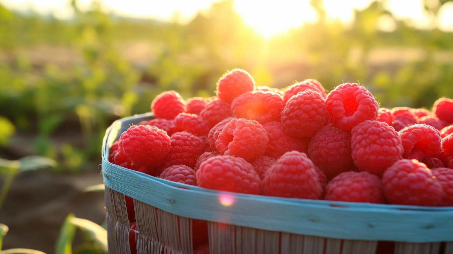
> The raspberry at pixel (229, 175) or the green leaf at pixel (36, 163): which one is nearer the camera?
Looks like the raspberry.
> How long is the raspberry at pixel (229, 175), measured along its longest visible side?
It comes to about 21 millimetres.
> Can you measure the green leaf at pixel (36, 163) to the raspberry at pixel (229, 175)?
Straight line: 180 millimetres.
